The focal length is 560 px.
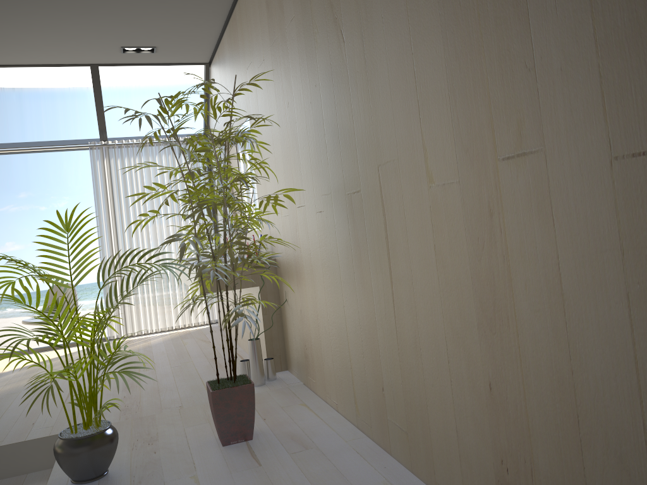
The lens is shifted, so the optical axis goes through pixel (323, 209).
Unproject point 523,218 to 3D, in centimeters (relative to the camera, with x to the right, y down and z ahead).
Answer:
(49, 2, 138)

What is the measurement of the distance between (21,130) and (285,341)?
13.9 meters

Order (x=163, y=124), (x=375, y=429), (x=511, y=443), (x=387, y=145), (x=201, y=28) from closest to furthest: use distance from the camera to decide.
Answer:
1. (x=511, y=443)
2. (x=387, y=145)
3. (x=375, y=429)
4. (x=201, y=28)
5. (x=163, y=124)

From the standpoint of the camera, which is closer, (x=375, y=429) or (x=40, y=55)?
(x=375, y=429)

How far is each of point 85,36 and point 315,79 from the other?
9.42 feet

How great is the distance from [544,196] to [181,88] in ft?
52.3

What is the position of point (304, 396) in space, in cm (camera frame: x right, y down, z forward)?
(-11, 108, 322)

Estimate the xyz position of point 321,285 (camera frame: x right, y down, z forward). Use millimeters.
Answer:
(-12, 406, 2954)

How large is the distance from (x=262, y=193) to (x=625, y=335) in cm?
314

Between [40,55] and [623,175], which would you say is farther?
[40,55]

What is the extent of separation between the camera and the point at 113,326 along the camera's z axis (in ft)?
19.0

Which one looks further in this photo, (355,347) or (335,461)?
(355,347)

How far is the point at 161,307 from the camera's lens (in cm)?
600

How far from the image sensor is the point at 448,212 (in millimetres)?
1701

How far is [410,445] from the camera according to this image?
2.11 metres

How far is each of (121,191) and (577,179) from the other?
5.44 m

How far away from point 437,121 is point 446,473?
1.16 metres

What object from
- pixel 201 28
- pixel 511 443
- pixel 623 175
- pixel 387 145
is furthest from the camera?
pixel 201 28

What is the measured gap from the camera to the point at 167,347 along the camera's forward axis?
5.20 m

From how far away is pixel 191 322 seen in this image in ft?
19.9

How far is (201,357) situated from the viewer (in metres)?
4.59

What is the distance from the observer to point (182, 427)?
2915 mm

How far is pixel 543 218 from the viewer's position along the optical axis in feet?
4.30
